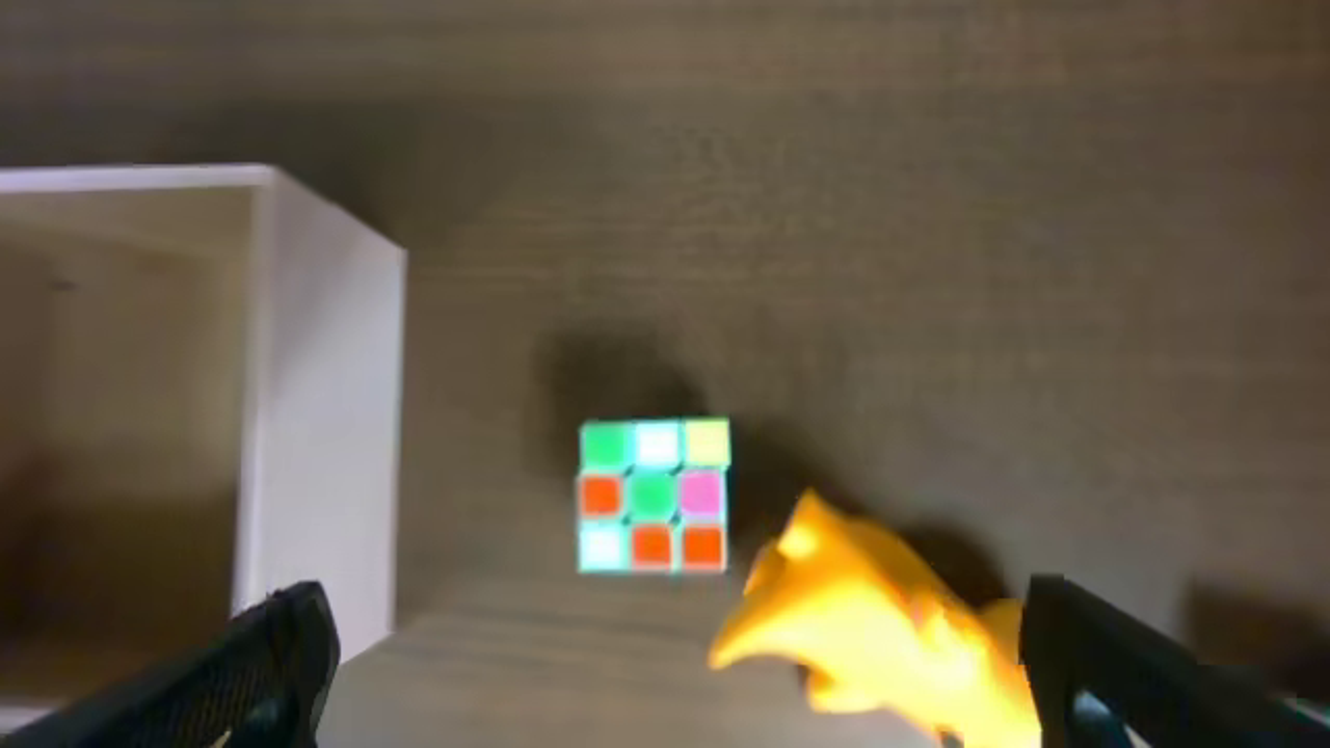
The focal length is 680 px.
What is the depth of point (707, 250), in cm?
31.6
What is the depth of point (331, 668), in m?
0.10
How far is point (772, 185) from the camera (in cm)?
31.7
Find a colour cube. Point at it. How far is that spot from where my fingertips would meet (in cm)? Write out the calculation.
Where the fingertips would meet: at (657, 619), depth ≈ 9.5 cm
Colour cube: at (653, 460), depth ≈ 25.1 cm
Ahead = object depth - fingertip depth = 25.1 - 9.5 = 15.6 cm
Right of the fingertips ≈ -0.2 cm
Down from the fingertips ≈ -0.2 cm
Distance = √(ahead² + right² + down²) = √(15.6² + (-0.2)² + (-0.2)²) = 15.6 cm
